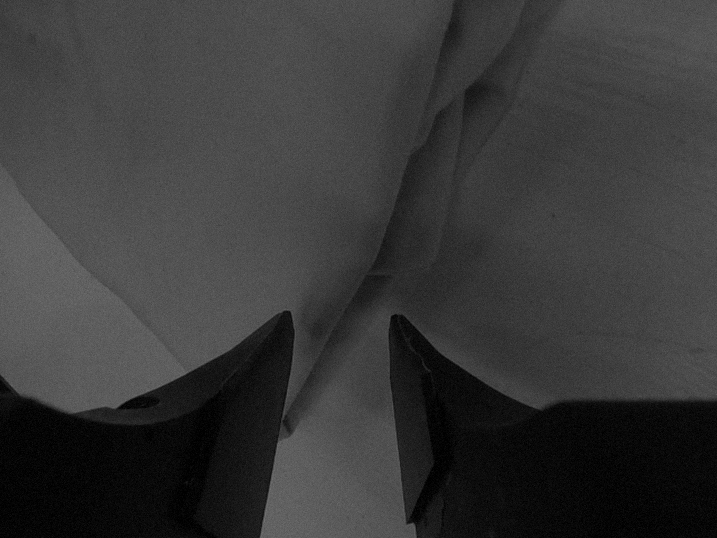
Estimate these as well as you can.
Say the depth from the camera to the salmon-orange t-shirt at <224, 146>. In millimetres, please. 168 mm
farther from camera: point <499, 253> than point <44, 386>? no
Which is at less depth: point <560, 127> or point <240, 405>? point <240, 405>
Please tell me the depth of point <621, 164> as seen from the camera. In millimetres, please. 128 mm
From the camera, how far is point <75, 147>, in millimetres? 213 mm
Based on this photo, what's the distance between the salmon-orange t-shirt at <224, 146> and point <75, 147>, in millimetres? 99 mm
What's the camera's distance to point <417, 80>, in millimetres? 114 mm
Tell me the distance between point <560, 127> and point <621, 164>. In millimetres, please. 21 mm
